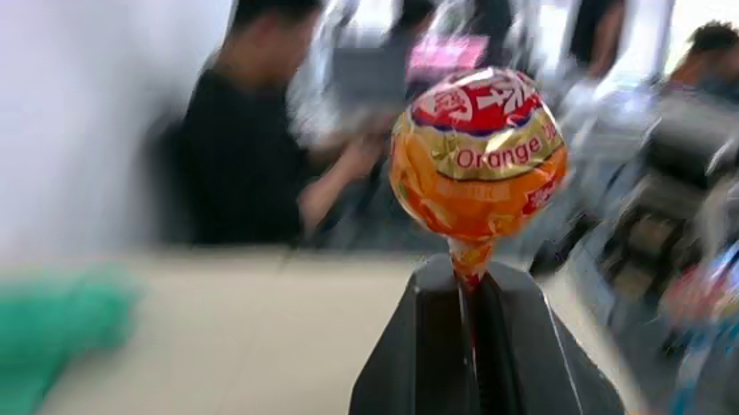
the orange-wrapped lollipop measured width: 27 mm.
